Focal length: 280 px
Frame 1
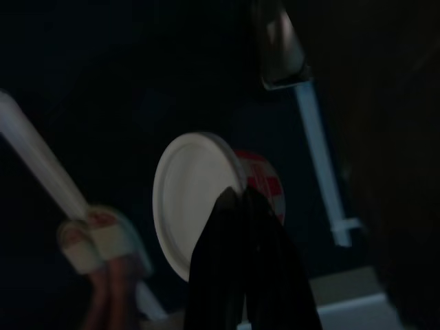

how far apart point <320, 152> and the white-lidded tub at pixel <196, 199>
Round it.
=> About 40 cm, straight-line.
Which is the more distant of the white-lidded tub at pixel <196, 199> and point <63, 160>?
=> It's point <63, 160>.
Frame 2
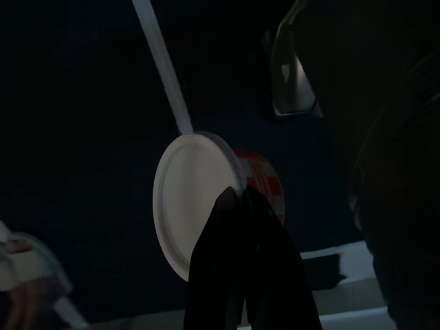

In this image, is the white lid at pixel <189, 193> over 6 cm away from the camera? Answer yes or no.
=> yes
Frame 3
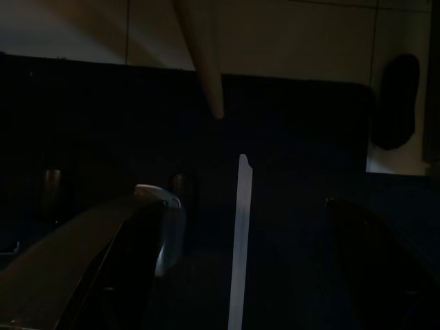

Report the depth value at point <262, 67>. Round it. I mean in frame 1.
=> Point <262, 67> sits about 44 cm away.
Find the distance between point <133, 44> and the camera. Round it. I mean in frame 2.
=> About 44 cm.
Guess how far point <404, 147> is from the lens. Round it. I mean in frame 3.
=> It's about 58 cm away.
